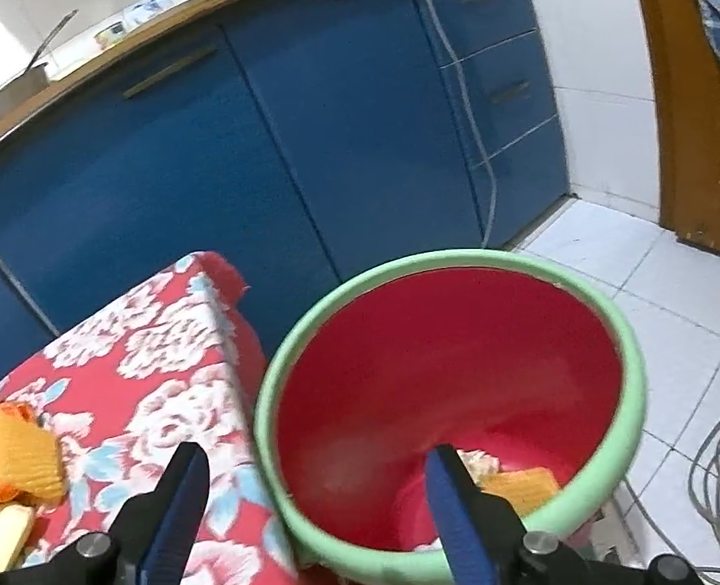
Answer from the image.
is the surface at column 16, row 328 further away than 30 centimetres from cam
yes
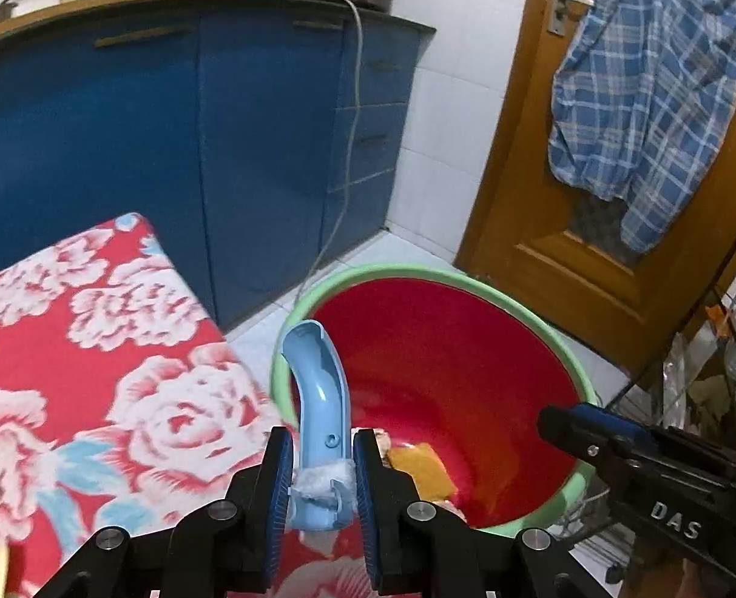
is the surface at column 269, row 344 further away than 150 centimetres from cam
no
